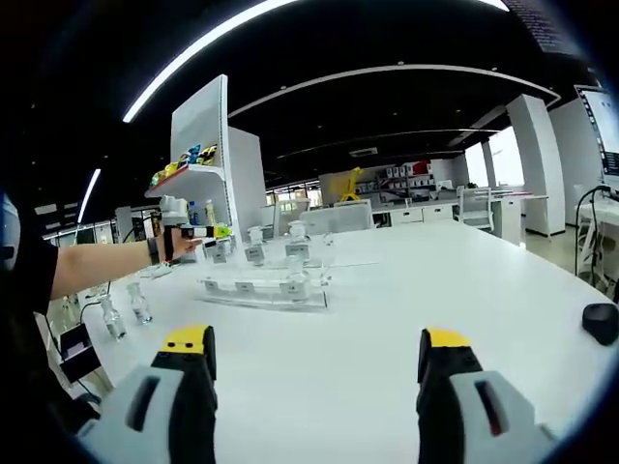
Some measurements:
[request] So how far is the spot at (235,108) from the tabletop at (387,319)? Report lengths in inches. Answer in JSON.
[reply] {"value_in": 141.4}
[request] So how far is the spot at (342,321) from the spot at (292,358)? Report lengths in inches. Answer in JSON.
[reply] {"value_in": 4.2}
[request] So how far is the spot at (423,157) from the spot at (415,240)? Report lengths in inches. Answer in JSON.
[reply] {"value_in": 237.1}
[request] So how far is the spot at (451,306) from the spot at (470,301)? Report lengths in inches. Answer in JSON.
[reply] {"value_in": 1.6}
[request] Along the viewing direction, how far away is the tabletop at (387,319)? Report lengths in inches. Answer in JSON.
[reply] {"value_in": 11.0}
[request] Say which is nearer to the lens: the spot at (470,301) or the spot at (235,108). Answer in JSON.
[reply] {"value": "spot at (470,301)"}
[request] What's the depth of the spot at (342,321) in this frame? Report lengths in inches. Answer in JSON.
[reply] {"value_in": 11.9}
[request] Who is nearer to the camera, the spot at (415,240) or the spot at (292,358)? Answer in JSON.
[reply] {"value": "spot at (292,358)"}
